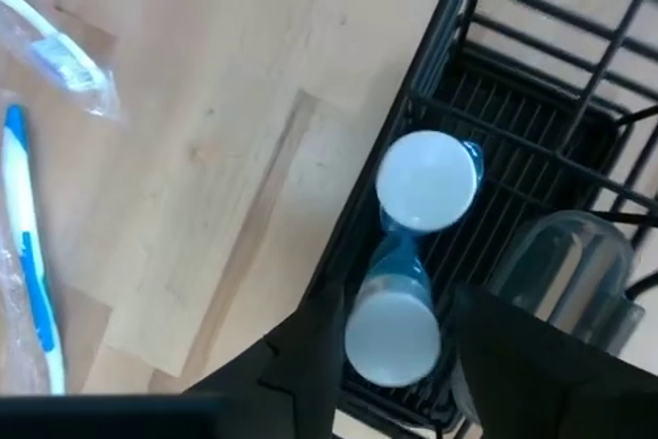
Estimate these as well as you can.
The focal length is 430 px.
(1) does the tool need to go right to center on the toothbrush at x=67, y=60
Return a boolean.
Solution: False
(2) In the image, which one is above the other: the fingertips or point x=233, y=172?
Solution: Point x=233, y=172
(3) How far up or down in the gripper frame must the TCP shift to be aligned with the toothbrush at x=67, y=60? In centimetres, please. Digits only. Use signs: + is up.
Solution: 6.1
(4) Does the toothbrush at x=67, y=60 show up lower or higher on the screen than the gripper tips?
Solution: Higher
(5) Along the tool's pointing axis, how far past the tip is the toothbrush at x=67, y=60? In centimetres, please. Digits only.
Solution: 10.3
